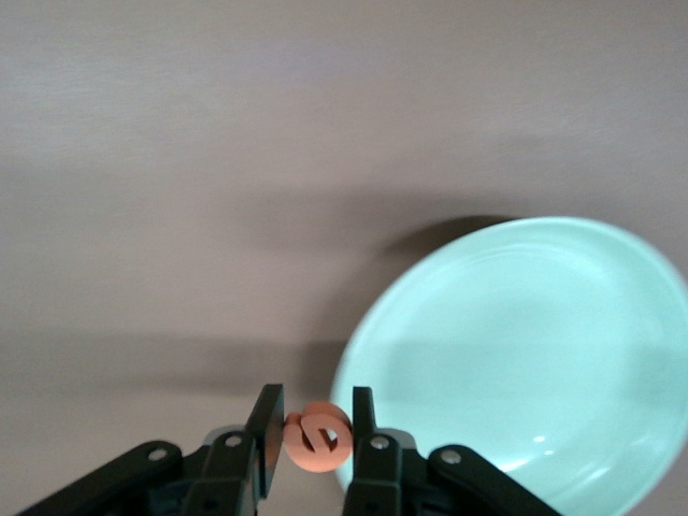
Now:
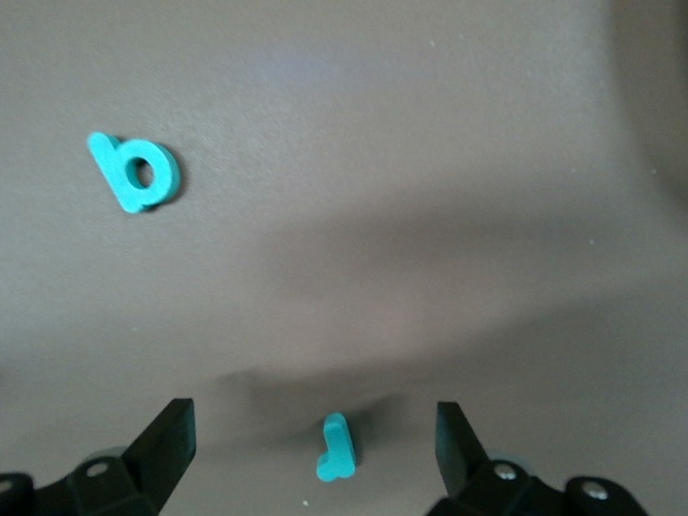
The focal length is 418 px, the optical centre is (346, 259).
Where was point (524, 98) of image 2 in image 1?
[241, 385]
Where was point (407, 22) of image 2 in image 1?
[174, 317]
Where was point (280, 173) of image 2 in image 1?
[53, 384]
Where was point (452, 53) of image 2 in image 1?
[200, 345]
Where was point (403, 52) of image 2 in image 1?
[166, 334]
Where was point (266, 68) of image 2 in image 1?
[60, 314]
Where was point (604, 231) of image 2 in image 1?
[273, 473]
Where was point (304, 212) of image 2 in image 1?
[66, 413]
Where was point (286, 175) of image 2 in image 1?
[58, 387]
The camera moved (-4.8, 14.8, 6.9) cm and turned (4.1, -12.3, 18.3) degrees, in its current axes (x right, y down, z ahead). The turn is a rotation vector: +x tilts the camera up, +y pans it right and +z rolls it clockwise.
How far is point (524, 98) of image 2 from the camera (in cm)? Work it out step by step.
In image 1: (241, 385)
Lens distortion: small
Without the rotation = (241, 385) rotated by (-4.1, 12.3, -18.3) degrees = (379, 428)
Shift in y = 428 - 98 = 330 px
Pixels from centre = 428 - 259 = 169 px
Depth = (focal length × move down - pixels from centre × move ahead) / shift = (418 × 14.8 - 169 × 6.9) / 330 = (6186.4 - 1166.1) / 330 = 5020.3 / 330 = 15.2 cm
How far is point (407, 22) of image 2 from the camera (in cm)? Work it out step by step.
In image 1: (174, 317)
Lens distortion: small
Without the rotation = (174, 317) rotated by (-4.1, 12.3, -18.3) degrees = (298, 379)
Shift in y = 379 - 22 = 357 px
Pixels from centre = 379 - 259 = 120 px
Depth = (focal length × move down - pixels from centre × move ahead) / shift = (418 × 14.8 - 120 × 6.9) / 357 = (6186.4 - 828) / 357 = 5358.4 / 357 = 15.0 cm
